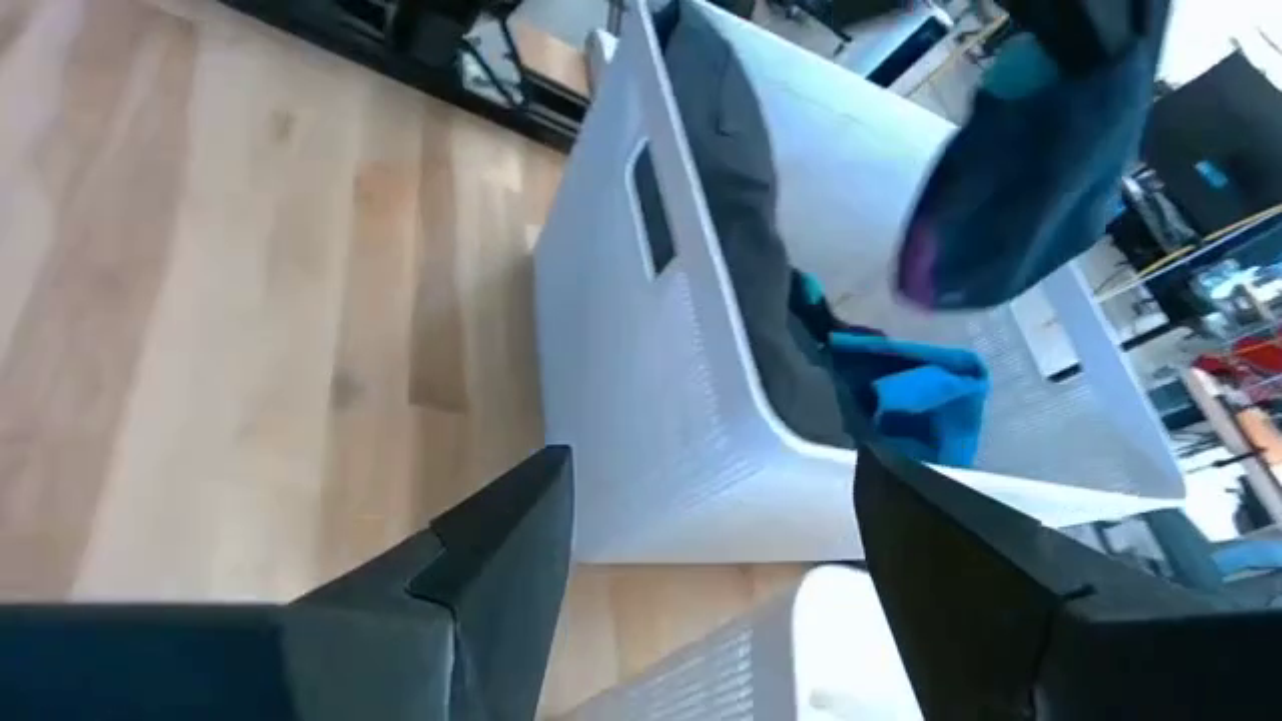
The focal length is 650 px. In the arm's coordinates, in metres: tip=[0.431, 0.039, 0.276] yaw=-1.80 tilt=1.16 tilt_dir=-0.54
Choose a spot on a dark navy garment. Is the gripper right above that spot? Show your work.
Dark navy garment: pixel (1032, 141)
Spot straight below the gripper: below the picture
Offset right in the picture ≈ 0.142 m
Offset up in the picture ≈ 0.179 m
Picture right, in the arm's axes = (cos(yaw), sin(yaw)) = (cos(-1.80), sin(-1.80)) = (-0.227, -0.974)
Picture up, in the arm's axes = (-sin(yaw), cos(yaw)) = (0.974, -0.227)
Move = offset right × picture right + offset up × picture up = 0.142 × (-0.227, -0.974) + 0.179 × (0.974, -0.227) = (0.142, -0.179) m
Target = tip + move = (0.431, 0.039) + (0.142, -0.179) = (0.573, -0.140) m
Length of the move = √(0.142² + (-0.179)²) = 0.228 m
Lined up (within 0.02 m)? 0.228 ≥ 0.02, so no
